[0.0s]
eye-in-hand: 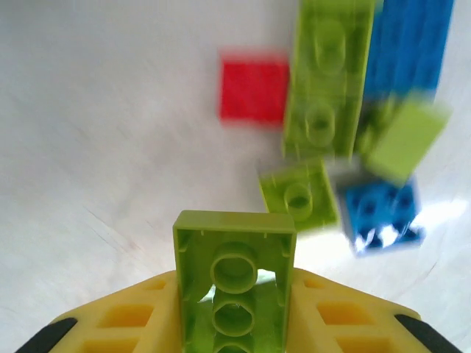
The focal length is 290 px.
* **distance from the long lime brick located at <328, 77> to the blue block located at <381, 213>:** 0.068 m
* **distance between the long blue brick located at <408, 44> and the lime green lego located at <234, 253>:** 0.118 m
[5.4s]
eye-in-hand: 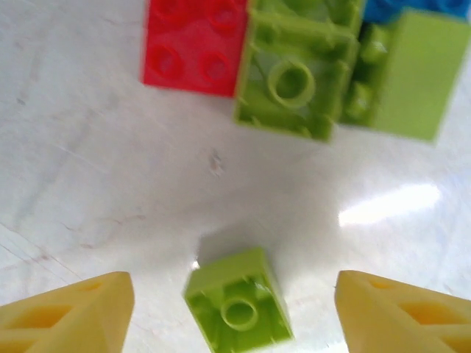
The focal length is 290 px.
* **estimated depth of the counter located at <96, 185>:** 0.121 m
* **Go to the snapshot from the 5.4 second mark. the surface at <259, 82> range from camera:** 0.090 m
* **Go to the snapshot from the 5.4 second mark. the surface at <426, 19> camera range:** 0.075 m
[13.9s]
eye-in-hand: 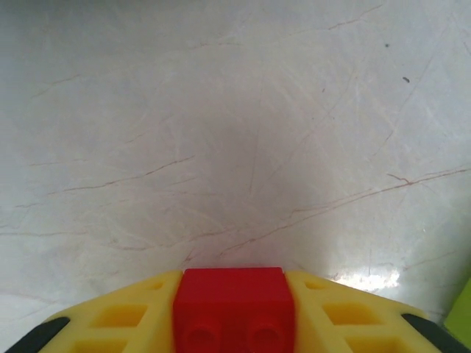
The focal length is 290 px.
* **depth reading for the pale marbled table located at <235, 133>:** 0.091 m
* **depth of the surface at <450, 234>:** 0.094 m
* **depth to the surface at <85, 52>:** 0.088 m
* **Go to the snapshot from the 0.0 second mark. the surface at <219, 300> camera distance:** 0.082 m
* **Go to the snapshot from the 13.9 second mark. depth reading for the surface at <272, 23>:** 0.086 m
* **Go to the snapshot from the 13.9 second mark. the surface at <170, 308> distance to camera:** 0.073 m
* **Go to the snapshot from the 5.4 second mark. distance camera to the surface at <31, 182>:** 0.122 m
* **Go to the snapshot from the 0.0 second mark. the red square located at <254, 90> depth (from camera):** 0.135 m
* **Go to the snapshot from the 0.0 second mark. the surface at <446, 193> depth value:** 0.149 m
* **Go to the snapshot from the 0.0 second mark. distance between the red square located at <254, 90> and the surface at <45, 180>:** 0.137 m
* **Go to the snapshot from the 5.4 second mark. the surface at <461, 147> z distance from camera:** 0.110 m
